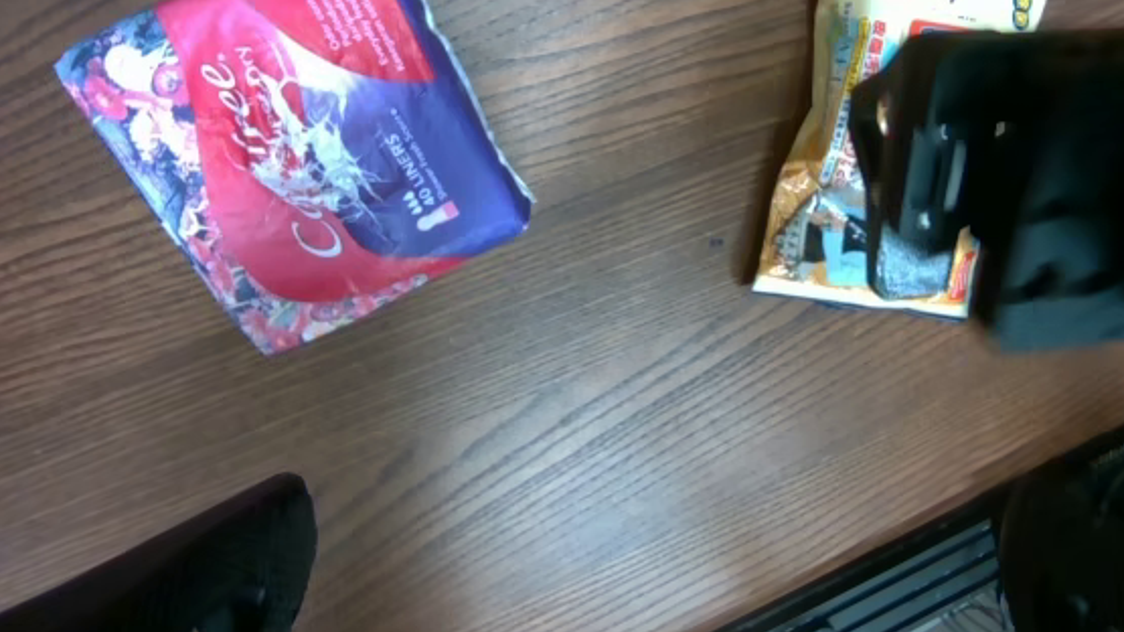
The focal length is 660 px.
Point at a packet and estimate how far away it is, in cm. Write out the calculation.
Location: (276, 102)
Endpoints: (154, 212), (456, 61)
Size in pixels = √((456 − 154)² + (212 − 61)²) = 338 px
Real size ≈ 12.1 cm
Depth = focal length × real size ÷ size in pixels = 660 × 12.1 ÷ 338 = 23.6 cm
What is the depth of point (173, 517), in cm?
31.6
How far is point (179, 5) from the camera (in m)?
0.219
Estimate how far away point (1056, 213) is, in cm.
13.4
